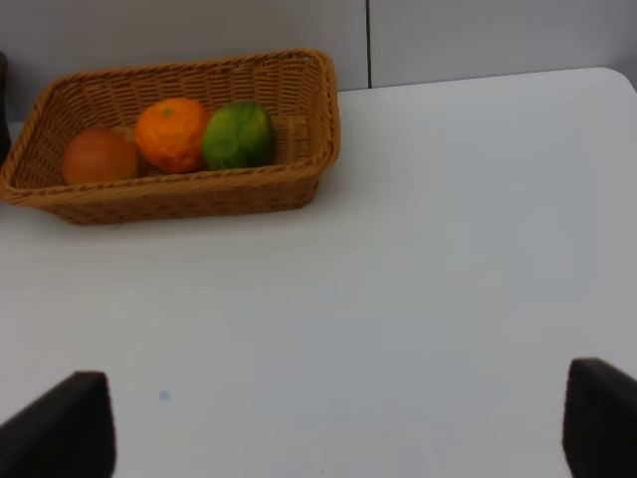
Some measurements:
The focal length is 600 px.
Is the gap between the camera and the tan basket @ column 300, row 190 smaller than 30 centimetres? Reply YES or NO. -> NO.
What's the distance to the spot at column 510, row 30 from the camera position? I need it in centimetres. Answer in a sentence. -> The range from the camera to the spot at column 510, row 30 is 62 centimetres.
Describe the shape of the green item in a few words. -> Roughly round
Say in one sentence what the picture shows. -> A brown woven basket holding a reddish, an orange and a green rounded item sits on a mostly empty white table, with dark gripper fingers at the lower edges.
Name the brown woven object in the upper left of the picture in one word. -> Basket
